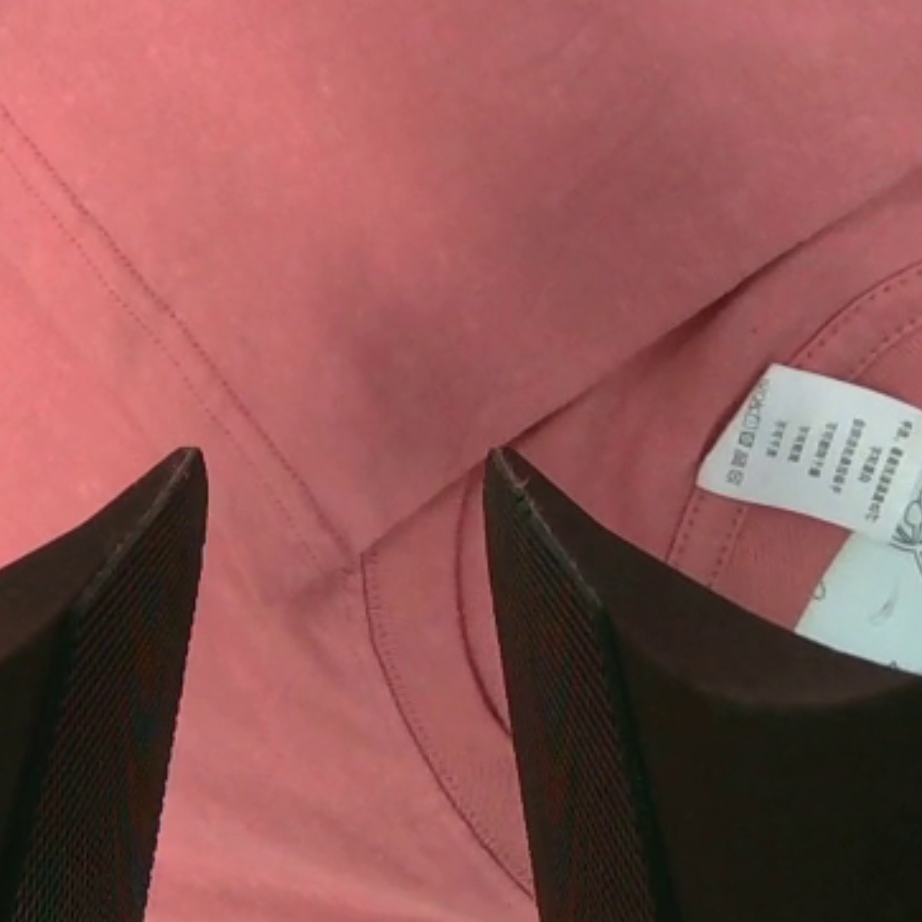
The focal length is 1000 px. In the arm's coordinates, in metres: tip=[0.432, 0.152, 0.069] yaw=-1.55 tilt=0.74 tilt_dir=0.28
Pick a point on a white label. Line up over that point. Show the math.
White label: pixel (834, 450)
Spot straight below the gripper: (406, 395)
Gap right in the picture ≈ 0.080 m
Gap up in the picture ≈ -0.006 m
Picture right, in the arm's axes = (cos(yaw), sin(yaw)) = (cos(-1.55), sin(-1.55)) = (0.021, -1.000)
Picture up, in the arm's axes = (-sin(yaw), cos(yaw)) = (1.000, 0.021)
Move = gap right × picture right + gap up × picture up = 0.080 × (0.021, -1.000) + (-0.006) × (1.000, 0.021) = (-0.004, -0.080) m
Goal = tip + move = (0.432, 0.152) + (-0.004, -0.080) = (0.428, 0.072) m
Length of the move = √((-0.004)² + (-0.080)²) = 0.080 m
Lined up before moving (within 0.02 m)? 0.080 ≥ 0.02, so no
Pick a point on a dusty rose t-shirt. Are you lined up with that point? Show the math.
Dusty rose t-shirt: pixel (405, 100)
Spot straight below the gripper: (406, 395)
Gap right in the picture ≈ -0.001 m
Gap up in the picture ≈ 0.058 m
Picture right, in the arm's axes = (cos(yaw), sin(yaw)) = (cos(-1.55), sin(-1.55)) = (0.021, -1.000)
Picture up, in the arm's axes = (-sin(yaw), cos(yaw)) = (1.000, 0.021)
Move = gap right × picture right + gap up × picture up = -0.001 × (0.021, -1.000) + 0.058 × (1.000, 0.021) = (0.058, 0.002) m
Goal = tip + move = (0.432, 0.152) + (0.058, 0.002) = (0.490, 0.154) m
Length of the move = √(0.058² + 0.002²) = 0.058 m
Lined up (within 0.02 m)? 0.058 ≥ 0.02, so no
